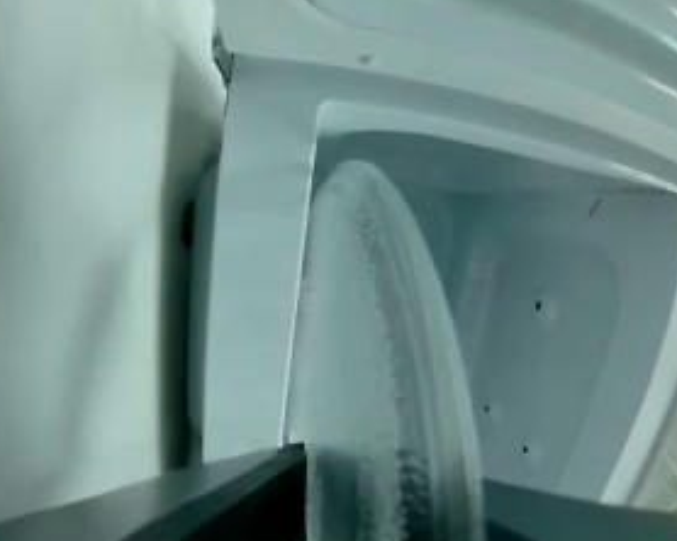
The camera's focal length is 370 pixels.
I want to know how far the spot at [432, 196] is from the camera. (Unit: millimetres) A rough figure will do.
The spot at [432, 196] sits about 349 mm away.
I want to know how far the spot at [225, 378] is from the camera. (Unit: millimetres) A rough figure will do.
The spot at [225, 378] sits about 112 mm away.
I want to know how far the spot at [571, 86] is from the camera. (Unit: millimetres) A rough figure will do.
The spot at [571, 86] sits about 83 mm away.
I want to know how far the spot at [271, 320] is from the camera. (Unit: millimetres) A rough figure will do.
The spot at [271, 320] sits about 111 mm away.
I want to know how far the spot at [653, 320] is from the camera. (Unit: millimetres) A rough figure will do.
The spot at [653, 320] sits about 147 mm away.
I want to know how far the spot at [239, 191] is from the camera. (Unit: millimetres) A rough figure will do.
The spot at [239, 191] sits about 104 mm away.
depth from camera for the spot at [405, 71]
(Unit: millimetres) A rough figure will do.
Maybe 92 mm.
